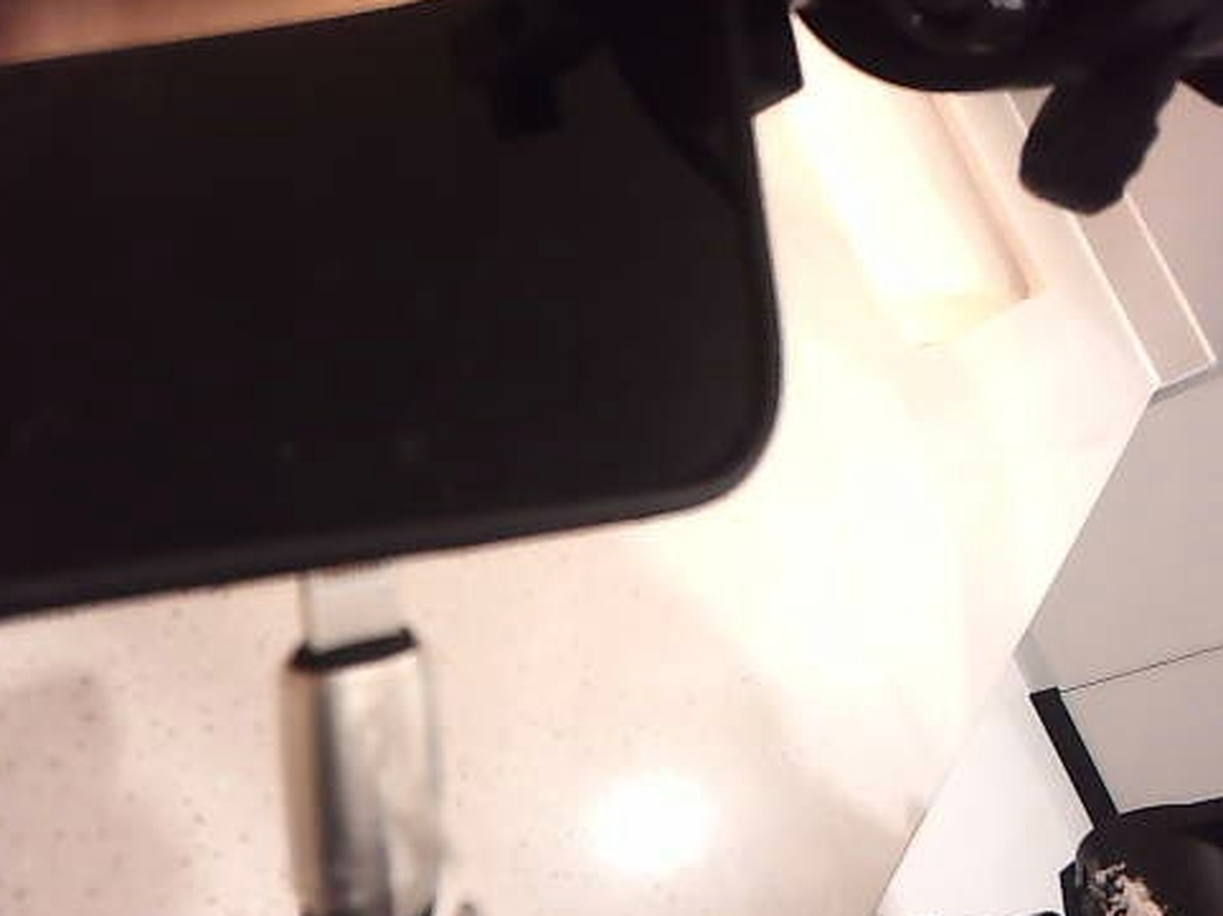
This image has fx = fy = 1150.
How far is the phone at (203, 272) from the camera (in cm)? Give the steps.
Real size ≈ 3.2 cm
Opposite edges: (169, 46), (251, 580)
Size in the image = √((251 - 169)² + (580 - 46)²) = 540 px
Distance from the camera = focal length · real size / size in the image = 1150 · 3.2 / 540 = 6.8 cm
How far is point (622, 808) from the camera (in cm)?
25.0
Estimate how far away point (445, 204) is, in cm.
7.7
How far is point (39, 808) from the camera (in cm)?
15.6
